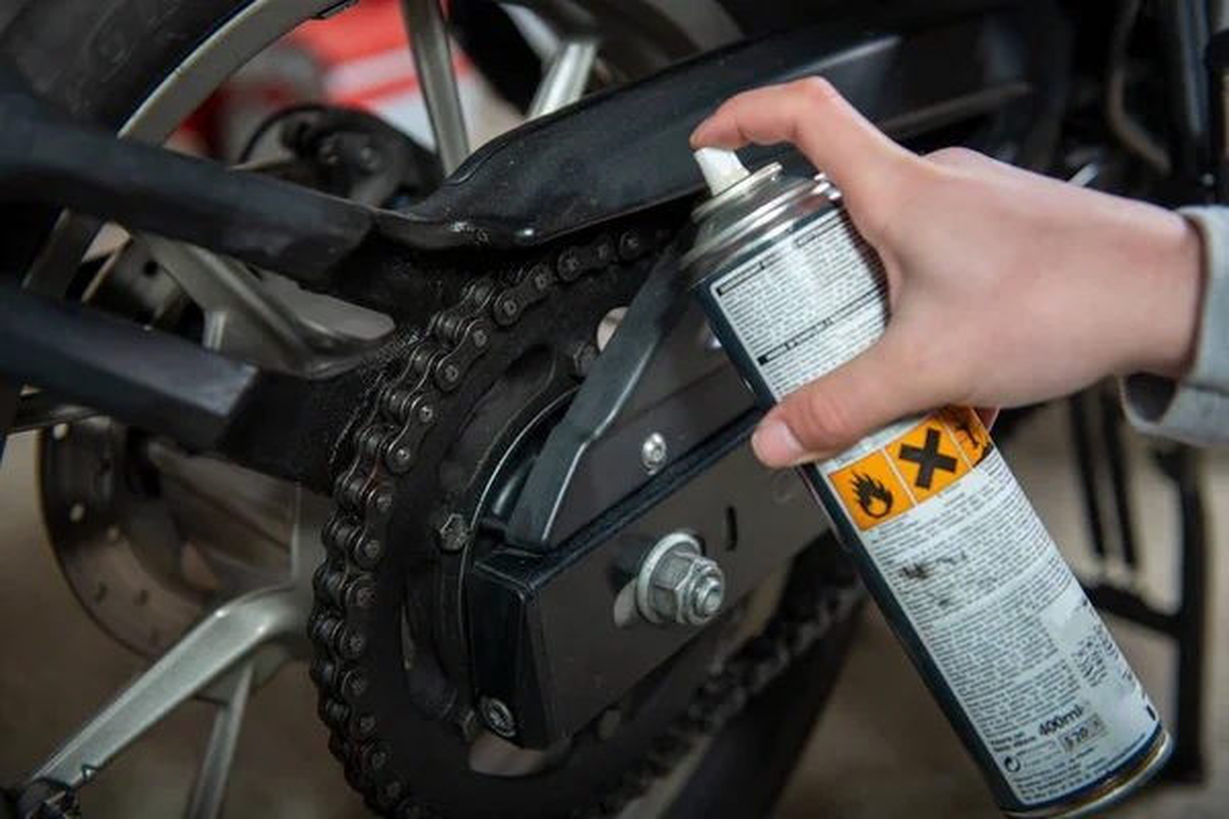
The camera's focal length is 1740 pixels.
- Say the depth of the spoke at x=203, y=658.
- 625 mm
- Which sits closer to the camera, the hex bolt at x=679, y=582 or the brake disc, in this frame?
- The hex bolt
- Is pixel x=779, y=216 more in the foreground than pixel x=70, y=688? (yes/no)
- Yes
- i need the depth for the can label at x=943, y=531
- 511 mm
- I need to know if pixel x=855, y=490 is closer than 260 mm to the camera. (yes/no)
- No
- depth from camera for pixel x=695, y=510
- 591 mm
